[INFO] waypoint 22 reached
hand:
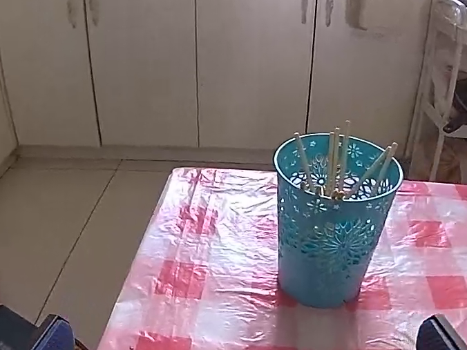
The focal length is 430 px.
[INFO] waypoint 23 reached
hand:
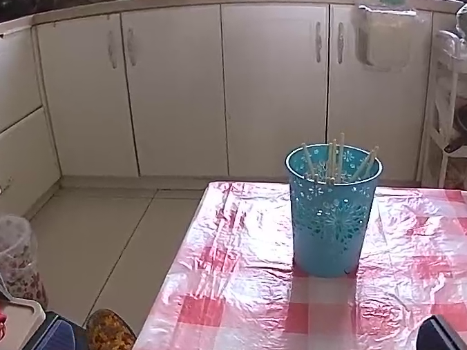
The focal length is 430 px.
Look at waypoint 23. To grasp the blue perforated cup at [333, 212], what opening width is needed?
10.9 cm
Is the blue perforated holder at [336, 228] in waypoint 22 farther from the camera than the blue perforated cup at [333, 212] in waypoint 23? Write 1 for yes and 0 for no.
0
